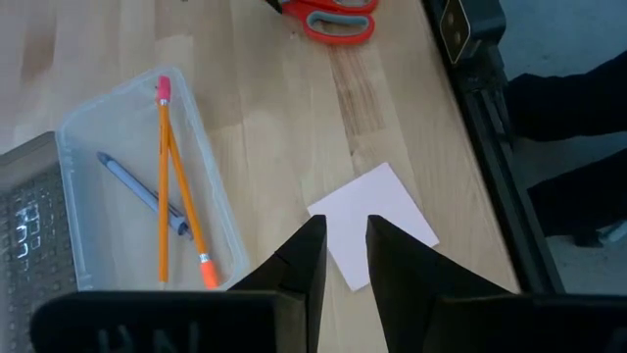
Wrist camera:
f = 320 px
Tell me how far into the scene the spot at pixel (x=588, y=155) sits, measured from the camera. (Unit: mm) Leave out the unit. 858
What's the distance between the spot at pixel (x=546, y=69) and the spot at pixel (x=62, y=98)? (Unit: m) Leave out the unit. 1.191
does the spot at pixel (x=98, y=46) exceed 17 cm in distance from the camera yep
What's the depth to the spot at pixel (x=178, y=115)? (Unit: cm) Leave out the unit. 33.3
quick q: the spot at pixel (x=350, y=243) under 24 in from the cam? yep
